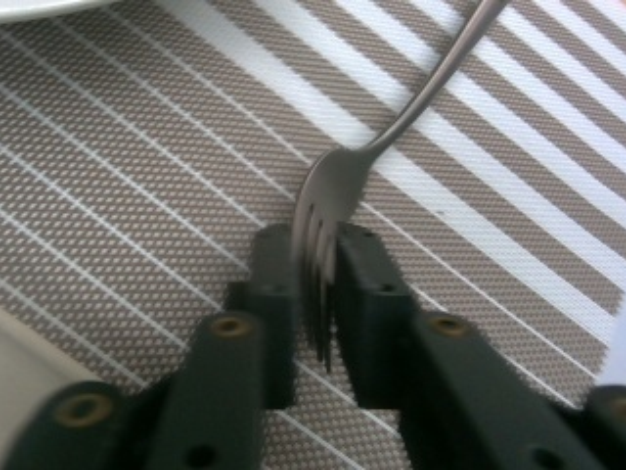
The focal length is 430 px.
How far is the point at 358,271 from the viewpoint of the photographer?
80mm

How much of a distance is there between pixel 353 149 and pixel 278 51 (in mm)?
40

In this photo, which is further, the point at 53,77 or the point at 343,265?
the point at 53,77

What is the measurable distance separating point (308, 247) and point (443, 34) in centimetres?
11.1

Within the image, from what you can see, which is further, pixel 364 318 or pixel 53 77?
pixel 53 77

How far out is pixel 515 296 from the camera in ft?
0.466

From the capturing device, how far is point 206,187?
0.379 feet

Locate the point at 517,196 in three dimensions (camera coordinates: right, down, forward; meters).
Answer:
(0.070, -0.013, 0.154)

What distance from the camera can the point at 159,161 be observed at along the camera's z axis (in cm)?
11.3

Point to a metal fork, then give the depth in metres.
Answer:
(349, 167), 0.128 metres

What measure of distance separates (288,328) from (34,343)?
0.196 feet

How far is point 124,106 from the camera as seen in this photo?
0.113 m

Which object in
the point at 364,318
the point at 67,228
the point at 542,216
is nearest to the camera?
the point at 364,318

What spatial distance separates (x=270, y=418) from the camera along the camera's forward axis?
10.6 cm

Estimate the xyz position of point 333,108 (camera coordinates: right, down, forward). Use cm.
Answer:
(0.6, -4.0, 13.7)

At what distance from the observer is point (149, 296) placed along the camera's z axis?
10.3 cm

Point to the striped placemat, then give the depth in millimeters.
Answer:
(104, 177), 107 millimeters

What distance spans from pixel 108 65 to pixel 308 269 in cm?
8.1

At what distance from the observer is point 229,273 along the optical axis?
112 mm
